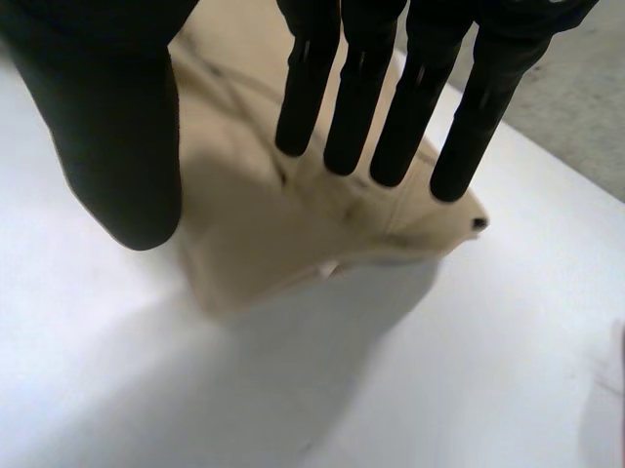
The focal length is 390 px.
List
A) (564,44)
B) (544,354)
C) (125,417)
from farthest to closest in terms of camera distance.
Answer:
(564,44), (544,354), (125,417)

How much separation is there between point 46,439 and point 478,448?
6.54 inches

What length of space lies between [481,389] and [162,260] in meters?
0.17

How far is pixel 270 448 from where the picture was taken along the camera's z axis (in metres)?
0.14

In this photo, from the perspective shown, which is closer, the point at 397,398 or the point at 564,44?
the point at 397,398

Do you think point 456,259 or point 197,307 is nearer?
point 197,307

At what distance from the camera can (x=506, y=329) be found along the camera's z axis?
22.8 centimetres

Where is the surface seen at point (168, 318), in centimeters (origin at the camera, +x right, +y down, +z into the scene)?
(-5.5, 3.4, 15.1)

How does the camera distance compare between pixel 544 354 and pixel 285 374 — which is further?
pixel 544 354

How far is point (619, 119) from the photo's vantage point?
47.7 cm

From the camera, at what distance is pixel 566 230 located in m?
0.36

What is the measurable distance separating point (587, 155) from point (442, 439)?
50.8cm

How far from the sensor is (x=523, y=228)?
12.66 inches

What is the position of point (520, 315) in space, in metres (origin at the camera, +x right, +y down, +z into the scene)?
(0.133, 0.054, 0.241)

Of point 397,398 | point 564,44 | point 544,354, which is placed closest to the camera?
point 397,398

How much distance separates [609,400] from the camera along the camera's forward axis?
22.4 centimetres

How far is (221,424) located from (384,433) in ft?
0.22

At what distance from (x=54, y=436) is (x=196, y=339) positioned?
5.2cm

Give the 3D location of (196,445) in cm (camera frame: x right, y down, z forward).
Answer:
(-3.7, 7.1, 12.6)

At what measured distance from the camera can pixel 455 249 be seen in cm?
25.9

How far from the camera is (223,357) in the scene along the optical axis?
149mm

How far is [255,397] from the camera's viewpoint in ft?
0.47
